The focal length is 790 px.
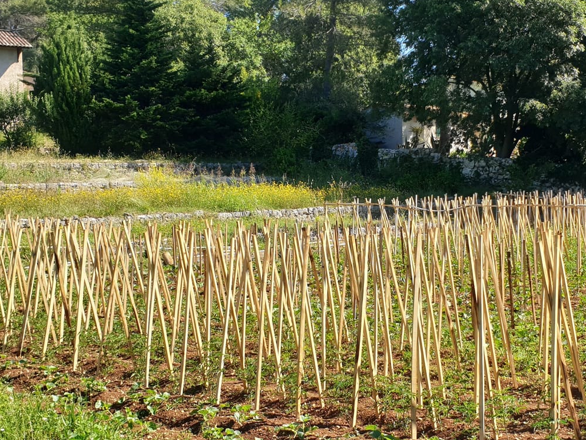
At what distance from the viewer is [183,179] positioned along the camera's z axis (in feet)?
57.9

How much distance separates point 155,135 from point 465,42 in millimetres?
8690

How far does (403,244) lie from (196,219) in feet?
21.8

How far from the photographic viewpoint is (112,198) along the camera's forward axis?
570 inches

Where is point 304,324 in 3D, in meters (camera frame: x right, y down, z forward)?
(0.08, 0.69, 5.20)

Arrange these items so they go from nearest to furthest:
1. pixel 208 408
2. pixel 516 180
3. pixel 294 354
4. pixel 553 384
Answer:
pixel 553 384
pixel 208 408
pixel 294 354
pixel 516 180

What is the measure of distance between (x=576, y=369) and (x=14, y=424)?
9.95 ft

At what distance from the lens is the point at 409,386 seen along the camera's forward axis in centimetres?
478

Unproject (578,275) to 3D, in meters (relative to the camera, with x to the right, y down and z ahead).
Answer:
(2.55, 0.50, 6.92)

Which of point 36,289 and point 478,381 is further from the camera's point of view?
point 36,289

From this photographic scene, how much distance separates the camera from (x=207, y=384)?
517cm

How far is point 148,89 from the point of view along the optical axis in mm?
21821

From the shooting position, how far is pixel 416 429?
4.19 metres

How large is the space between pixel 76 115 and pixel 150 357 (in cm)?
1730

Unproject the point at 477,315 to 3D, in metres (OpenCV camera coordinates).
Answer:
(0.92, 0.48, 3.89)

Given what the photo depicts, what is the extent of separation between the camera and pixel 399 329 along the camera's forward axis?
19.6 ft

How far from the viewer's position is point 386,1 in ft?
71.5

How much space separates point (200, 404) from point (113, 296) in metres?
1.38

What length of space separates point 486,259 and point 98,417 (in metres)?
2.59

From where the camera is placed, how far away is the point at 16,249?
21.2ft

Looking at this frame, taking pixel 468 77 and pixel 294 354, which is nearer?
pixel 294 354

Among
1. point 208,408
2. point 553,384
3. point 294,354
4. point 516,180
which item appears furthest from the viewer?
point 516,180
